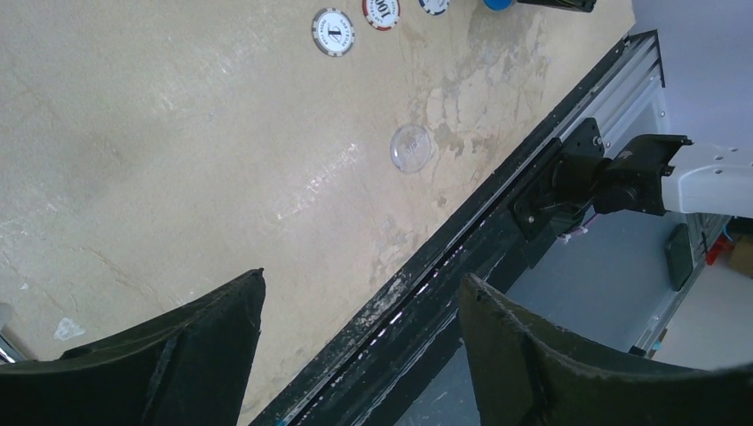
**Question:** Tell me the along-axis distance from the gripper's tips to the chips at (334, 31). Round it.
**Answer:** 26 centimeters

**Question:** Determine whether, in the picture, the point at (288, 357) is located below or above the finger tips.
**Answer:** below

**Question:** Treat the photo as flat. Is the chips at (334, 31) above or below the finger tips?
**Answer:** above

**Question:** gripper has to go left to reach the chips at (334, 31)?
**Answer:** yes

